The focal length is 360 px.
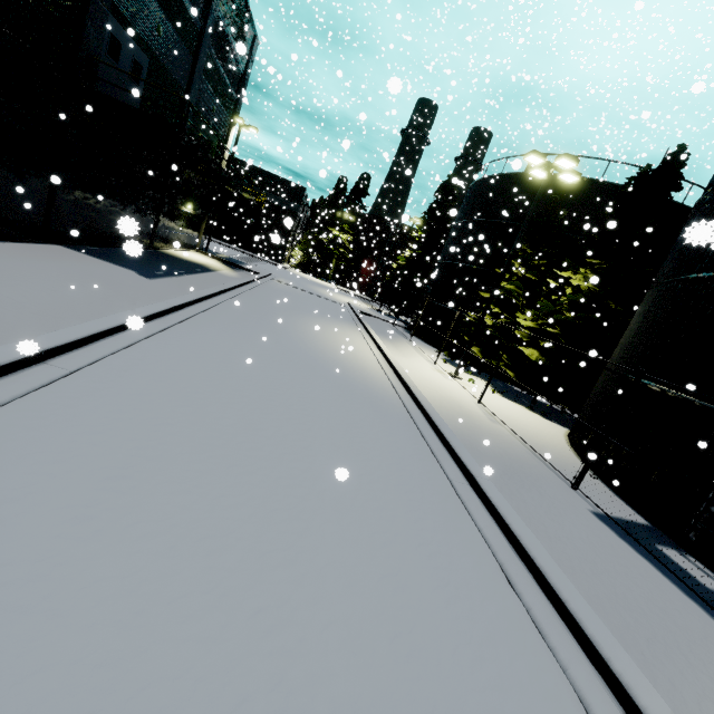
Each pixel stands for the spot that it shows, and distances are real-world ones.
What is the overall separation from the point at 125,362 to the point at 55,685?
5205 mm

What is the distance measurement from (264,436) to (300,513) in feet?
5.68

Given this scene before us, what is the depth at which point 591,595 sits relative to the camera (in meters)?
5.27

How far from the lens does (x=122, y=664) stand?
237cm

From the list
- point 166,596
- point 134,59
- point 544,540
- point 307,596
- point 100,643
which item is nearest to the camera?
point 100,643

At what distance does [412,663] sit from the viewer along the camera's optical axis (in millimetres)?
3117

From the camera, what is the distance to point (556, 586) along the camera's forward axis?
4418 millimetres

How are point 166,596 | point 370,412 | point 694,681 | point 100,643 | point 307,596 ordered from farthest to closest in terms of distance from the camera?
point 370,412
point 694,681
point 307,596
point 166,596
point 100,643

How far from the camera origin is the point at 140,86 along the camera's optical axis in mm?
14305

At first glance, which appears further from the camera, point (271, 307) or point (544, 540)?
point (271, 307)

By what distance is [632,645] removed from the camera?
15.0 ft

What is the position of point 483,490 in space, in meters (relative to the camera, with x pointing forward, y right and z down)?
(6.29, 2.23, 2.35)

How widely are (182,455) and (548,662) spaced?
4.67m

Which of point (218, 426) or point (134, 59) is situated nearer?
point (218, 426)

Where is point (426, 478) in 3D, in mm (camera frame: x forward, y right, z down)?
(6473, 1264, 2195)

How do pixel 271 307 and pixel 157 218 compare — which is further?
pixel 157 218

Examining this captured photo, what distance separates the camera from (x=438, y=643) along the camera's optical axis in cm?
340

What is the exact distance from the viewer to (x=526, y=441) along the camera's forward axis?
1097 centimetres

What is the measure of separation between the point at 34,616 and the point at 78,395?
3.25 metres

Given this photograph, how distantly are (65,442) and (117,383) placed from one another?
176 centimetres

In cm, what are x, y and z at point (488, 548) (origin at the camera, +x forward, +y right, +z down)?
(513, 188, 275)

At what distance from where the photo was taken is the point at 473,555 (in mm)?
4871

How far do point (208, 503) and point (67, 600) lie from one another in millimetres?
1457
